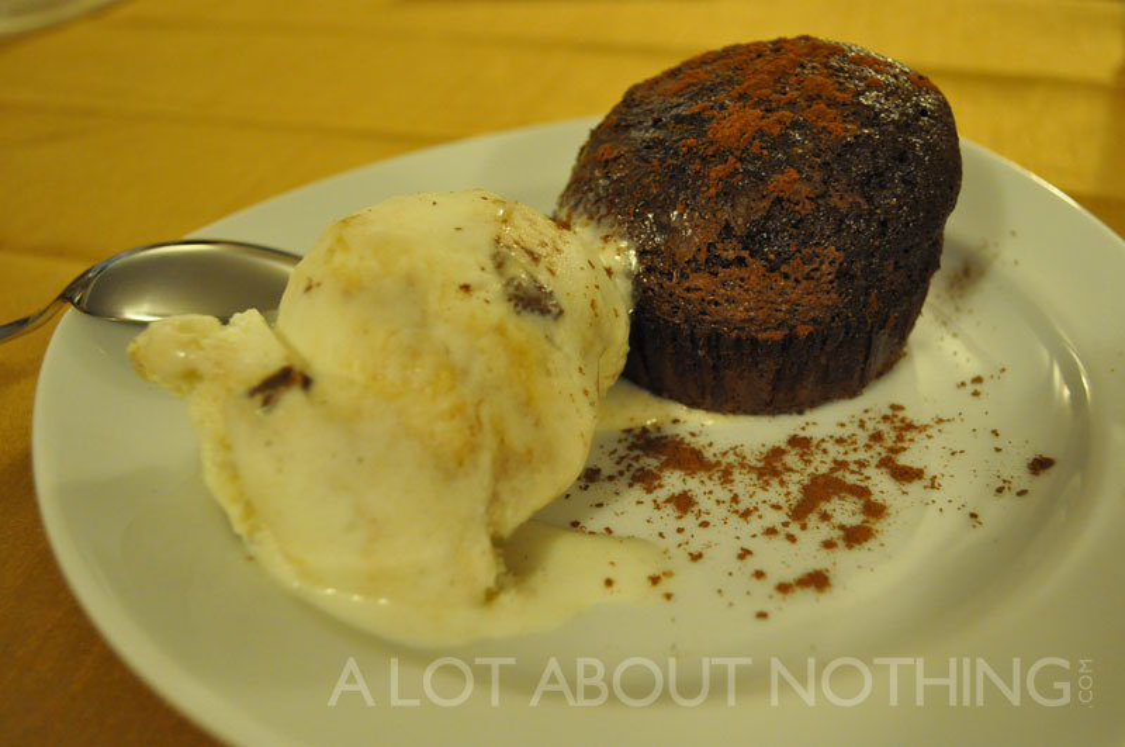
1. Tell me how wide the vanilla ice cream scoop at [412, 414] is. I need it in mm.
65 millimeters.
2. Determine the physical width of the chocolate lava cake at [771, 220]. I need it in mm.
68 millimeters.
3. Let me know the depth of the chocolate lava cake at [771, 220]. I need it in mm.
215 millimeters.
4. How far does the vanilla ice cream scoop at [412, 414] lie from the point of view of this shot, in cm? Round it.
19 centimeters.
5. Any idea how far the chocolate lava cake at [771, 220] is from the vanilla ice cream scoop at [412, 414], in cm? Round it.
7 centimeters.
